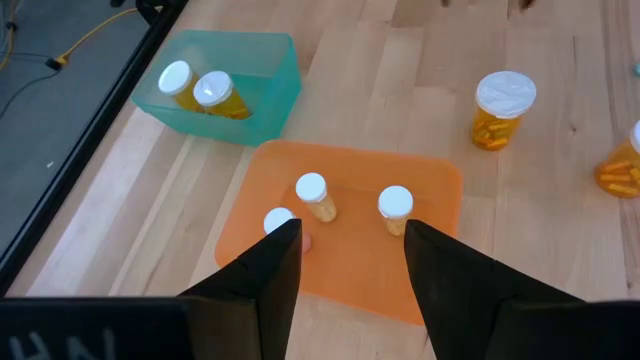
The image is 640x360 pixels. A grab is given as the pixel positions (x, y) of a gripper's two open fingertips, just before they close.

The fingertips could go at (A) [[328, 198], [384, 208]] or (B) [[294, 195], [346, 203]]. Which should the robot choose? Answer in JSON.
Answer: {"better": "B", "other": "finger_hits_object"}

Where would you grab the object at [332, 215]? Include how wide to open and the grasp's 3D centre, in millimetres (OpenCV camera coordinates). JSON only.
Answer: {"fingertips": [[290, 195], [348, 208]], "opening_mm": 60, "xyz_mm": [-4, 17, 305]}

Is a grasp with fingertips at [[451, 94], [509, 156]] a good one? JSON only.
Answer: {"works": true}

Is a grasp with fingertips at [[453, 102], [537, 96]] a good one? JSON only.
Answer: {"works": true}

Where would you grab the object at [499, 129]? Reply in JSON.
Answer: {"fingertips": [[461, 105], [537, 122]]}

